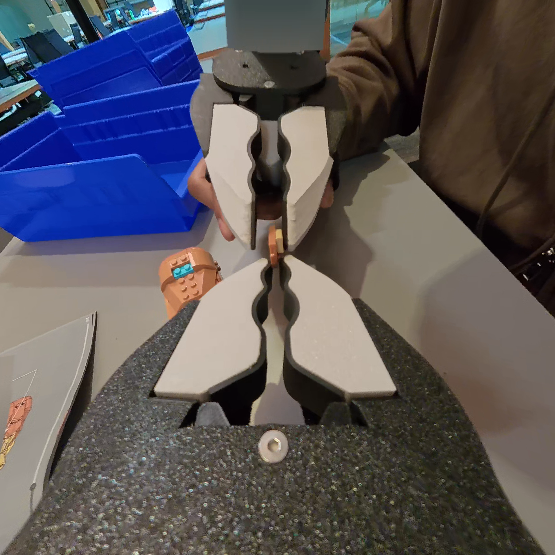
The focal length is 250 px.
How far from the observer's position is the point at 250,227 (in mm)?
121

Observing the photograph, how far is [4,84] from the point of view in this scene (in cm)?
385.5

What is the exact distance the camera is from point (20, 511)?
0.132m

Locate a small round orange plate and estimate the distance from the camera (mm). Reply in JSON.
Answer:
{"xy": [272, 244], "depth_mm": 118}

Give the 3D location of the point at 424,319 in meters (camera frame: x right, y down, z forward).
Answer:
(0.110, 0.031, 0.187)

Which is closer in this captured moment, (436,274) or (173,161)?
(436,274)

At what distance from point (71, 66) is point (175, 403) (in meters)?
0.749

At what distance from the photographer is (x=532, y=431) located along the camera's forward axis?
5.44 inches

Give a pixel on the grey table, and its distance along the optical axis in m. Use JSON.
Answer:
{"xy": [428, 334], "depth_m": 0.180}

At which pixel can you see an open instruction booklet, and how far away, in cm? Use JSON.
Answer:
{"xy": [29, 397], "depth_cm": 19.2}

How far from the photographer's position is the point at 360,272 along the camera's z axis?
0.224 m

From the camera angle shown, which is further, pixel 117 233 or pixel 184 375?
pixel 117 233

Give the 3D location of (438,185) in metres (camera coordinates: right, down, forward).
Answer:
(0.178, -0.102, 0.275)

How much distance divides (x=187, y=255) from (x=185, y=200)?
96 millimetres

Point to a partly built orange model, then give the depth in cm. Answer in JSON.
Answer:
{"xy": [188, 279], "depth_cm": 19.5}

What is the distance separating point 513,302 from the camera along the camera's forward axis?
184mm

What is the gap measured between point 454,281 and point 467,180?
0.112m

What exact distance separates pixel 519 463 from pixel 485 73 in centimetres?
27.6

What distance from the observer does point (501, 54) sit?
0.186 metres

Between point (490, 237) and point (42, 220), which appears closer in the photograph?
point (490, 237)

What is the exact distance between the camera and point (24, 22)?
432.2 centimetres
